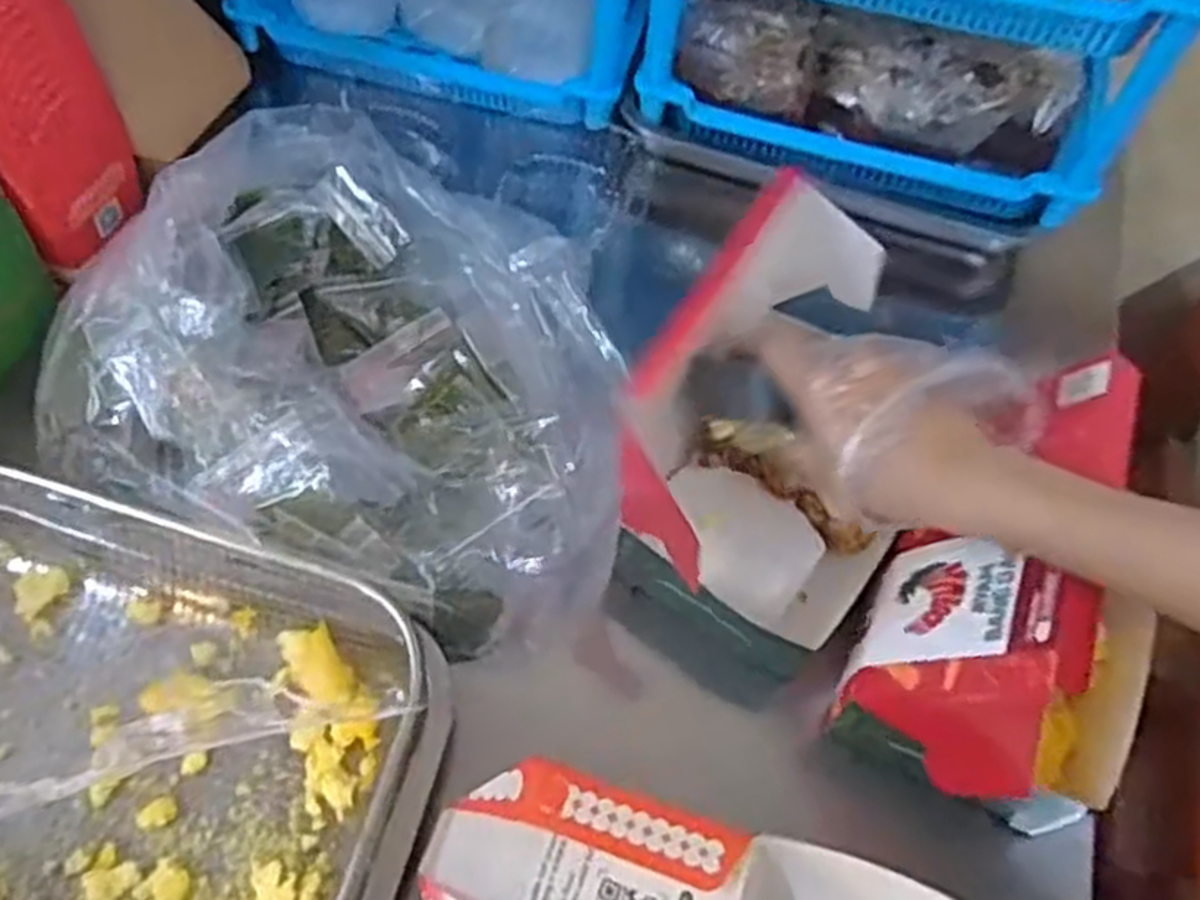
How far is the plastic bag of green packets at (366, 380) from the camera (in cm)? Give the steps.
Edges: (61, 303), (616, 553)
Actual size ~ 34.1 cm
Apparent size = sqrt((616 - 61)**2 + (553 - 303)**2) = 609 px
Focal length ~ 1010 px
Depth = focal length * actual size / apparent size = 1010 * 34.1 / 609 = 56.6 cm
